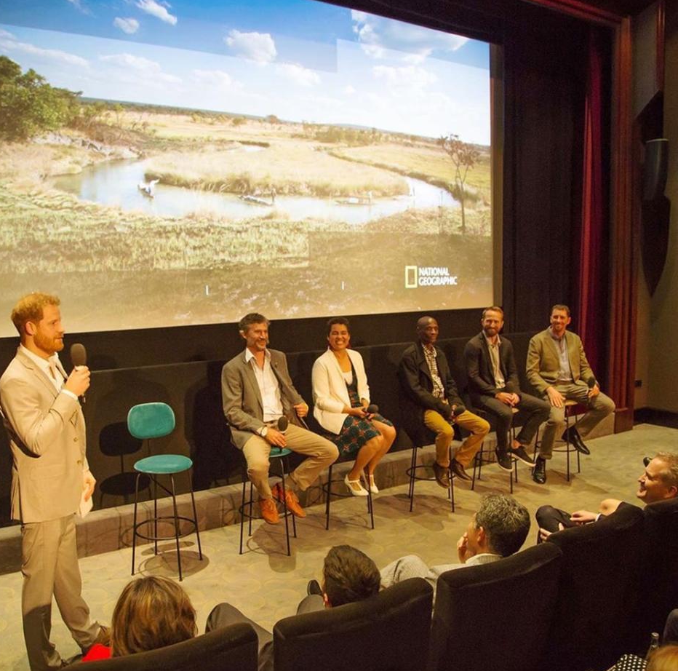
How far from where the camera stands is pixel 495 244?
21.2ft

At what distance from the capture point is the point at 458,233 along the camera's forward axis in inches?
243

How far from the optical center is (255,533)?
4148 mm

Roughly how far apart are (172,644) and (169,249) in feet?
11.4

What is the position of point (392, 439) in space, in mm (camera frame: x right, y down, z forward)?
(332, 648, 4405)

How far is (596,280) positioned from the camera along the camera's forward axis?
6609 millimetres

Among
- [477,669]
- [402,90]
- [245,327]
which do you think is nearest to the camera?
[477,669]

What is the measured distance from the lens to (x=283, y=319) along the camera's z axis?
520cm

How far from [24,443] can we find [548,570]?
1764 mm

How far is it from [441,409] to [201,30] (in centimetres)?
298

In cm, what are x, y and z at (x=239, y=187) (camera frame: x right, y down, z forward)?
(-69, -104, 496)

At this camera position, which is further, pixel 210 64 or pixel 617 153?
pixel 617 153

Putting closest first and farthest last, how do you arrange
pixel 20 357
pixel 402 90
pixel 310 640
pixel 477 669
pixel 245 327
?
pixel 310 640 < pixel 477 669 < pixel 20 357 < pixel 245 327 < pixel 402 90

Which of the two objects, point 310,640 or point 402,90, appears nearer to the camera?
point 310,640

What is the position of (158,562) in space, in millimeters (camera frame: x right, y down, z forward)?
(-940, 1187, 3712)

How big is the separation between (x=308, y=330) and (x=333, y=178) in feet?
3.84

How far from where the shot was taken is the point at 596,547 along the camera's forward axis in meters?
2.15

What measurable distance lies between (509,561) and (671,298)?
5.64m

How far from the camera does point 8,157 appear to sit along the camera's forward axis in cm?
408

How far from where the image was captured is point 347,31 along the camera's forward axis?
17.7 feet

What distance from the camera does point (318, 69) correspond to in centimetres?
525

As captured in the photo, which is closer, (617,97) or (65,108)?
(65,108)

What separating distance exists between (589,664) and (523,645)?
41 cm
